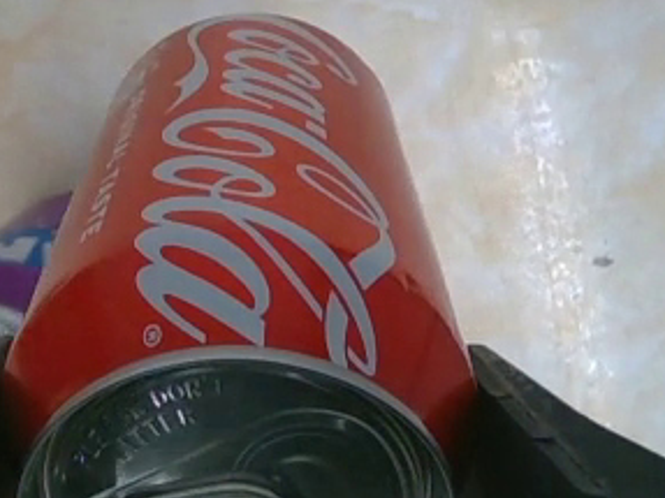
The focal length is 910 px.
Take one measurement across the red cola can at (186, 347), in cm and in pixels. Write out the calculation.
Physical size ~ 5.6 cm
Edges: (8, 361), (456, 326)
Size in the image = sqrt((456 - 8)**2 + (361 - 326)**2) = 449 px
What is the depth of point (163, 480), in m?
0.11
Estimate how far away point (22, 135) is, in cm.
35.3
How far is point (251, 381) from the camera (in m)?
0.10
